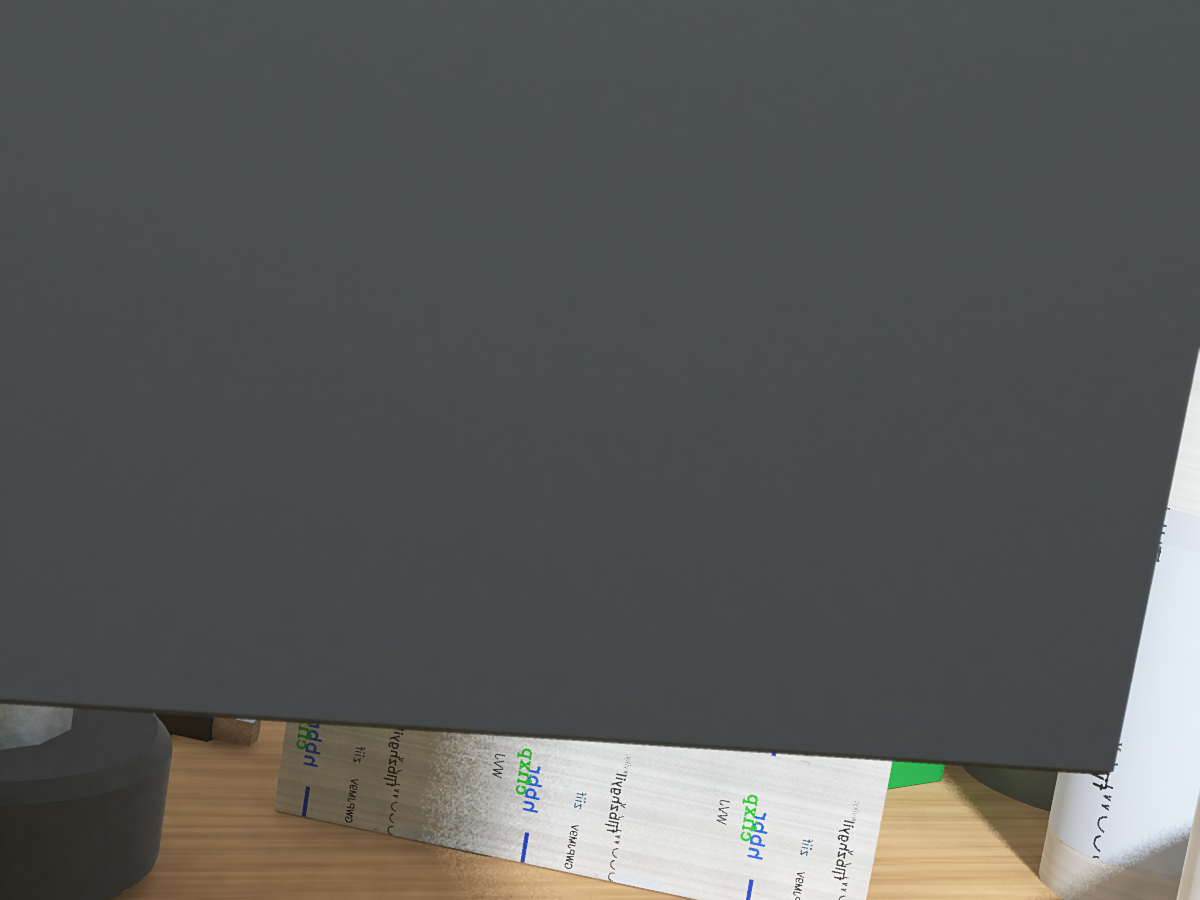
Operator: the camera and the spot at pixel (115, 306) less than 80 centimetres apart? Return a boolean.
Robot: true
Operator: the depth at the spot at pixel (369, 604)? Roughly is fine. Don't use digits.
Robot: thirty-five centimetres
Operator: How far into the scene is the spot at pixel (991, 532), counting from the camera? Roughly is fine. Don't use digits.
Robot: thirty-eight centimetres
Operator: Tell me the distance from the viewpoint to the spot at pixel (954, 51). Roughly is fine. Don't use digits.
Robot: thirty-six centimetres
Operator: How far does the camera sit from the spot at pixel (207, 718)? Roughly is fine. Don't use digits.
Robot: seventy-three centimetres
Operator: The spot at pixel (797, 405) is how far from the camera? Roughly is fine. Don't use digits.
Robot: thirty-seven centimetres
